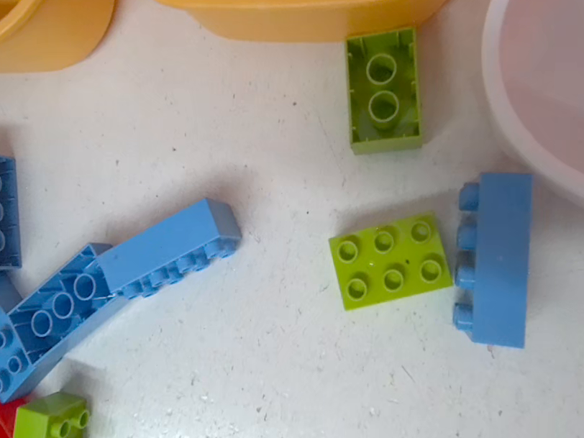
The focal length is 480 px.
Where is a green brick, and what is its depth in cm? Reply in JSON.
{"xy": [392, 261], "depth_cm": 21.3}
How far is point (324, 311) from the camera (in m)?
0.239
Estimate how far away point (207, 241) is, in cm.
22.4
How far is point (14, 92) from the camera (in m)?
0.301
